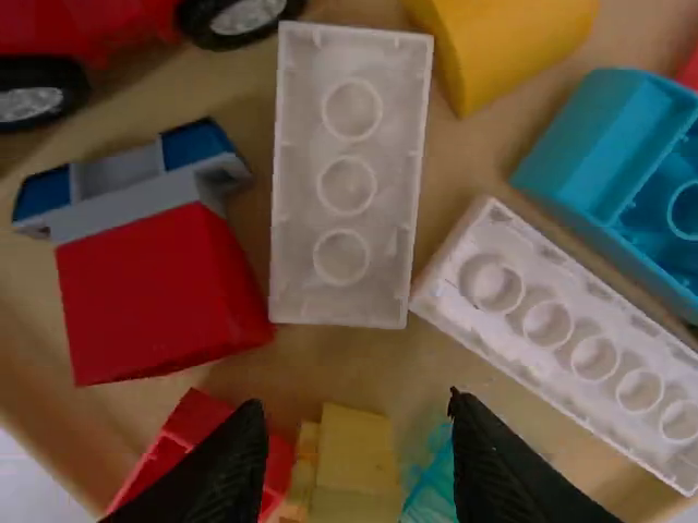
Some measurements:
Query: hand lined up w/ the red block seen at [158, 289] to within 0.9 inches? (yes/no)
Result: No
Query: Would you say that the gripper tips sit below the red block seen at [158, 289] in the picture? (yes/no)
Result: Yes.
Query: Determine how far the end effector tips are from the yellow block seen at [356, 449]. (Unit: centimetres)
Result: It's 1.0 centimetres.
